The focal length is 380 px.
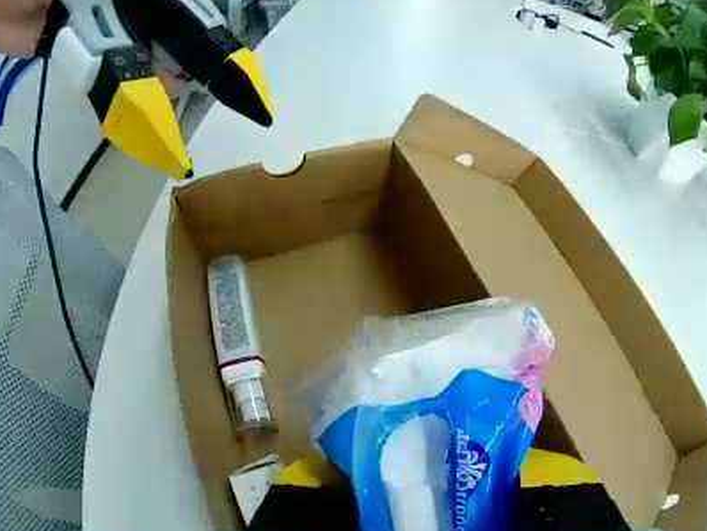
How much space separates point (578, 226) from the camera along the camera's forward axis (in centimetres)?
27.1

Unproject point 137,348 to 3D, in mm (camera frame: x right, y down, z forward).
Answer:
(-169, 59, 249)

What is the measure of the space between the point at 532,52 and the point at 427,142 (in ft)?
2.018

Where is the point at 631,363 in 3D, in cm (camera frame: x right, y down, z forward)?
(21.0, 7.5, 22.2)

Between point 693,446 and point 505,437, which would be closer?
point 505,437

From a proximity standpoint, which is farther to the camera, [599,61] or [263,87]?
[599,61]

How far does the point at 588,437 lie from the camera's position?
0.137 metres

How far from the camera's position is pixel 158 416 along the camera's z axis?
0.221 m

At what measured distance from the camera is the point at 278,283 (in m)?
0.279

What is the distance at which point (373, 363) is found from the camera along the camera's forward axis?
0.085 metres

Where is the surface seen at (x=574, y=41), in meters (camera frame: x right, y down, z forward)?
(0.572, -0.650, 0.777)

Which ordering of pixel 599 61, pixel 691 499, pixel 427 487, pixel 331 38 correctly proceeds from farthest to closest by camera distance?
pixel 599 61
pixel 331 38
pixel 691 499
pixel 427 487

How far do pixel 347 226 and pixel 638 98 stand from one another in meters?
0.566

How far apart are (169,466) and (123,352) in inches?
3.73

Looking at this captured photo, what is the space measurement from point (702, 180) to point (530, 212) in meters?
0.468

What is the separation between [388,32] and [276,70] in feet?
0.855

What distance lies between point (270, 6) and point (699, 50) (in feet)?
7.478

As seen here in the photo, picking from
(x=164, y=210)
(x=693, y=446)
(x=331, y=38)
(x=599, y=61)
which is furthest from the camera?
(x=599, y=61)

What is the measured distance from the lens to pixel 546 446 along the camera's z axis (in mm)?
147

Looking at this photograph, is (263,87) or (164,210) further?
(164,210)

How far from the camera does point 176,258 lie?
0.654ft

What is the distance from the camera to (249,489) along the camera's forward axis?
143 millimetres

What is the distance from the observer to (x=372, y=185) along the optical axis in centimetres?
26.8
